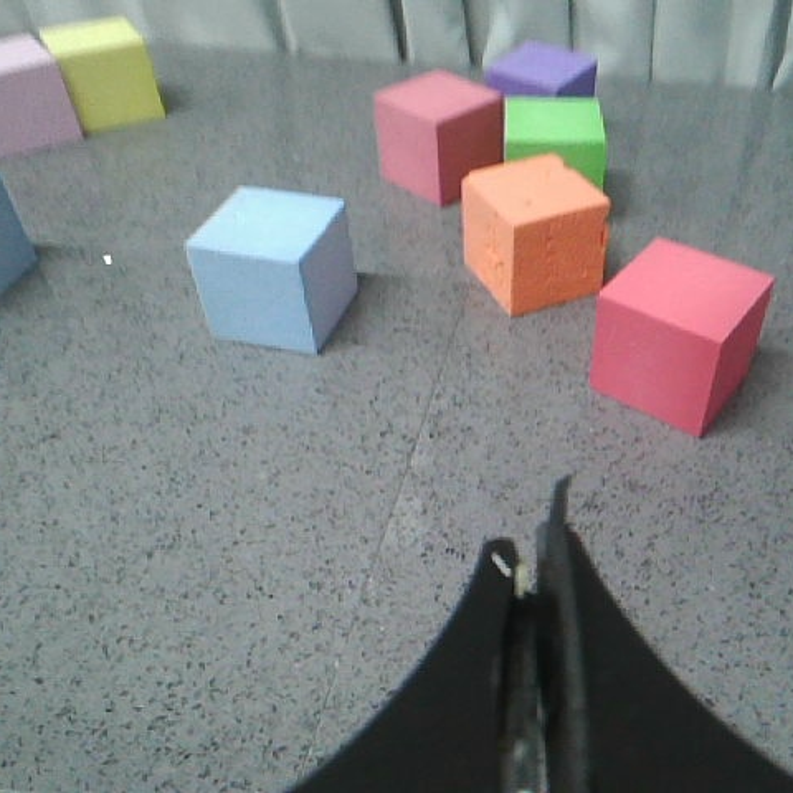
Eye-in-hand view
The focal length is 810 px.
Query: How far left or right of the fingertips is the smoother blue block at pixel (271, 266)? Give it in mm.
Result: 124 left
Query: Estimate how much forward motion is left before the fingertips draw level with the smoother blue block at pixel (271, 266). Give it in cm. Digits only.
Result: 28.7
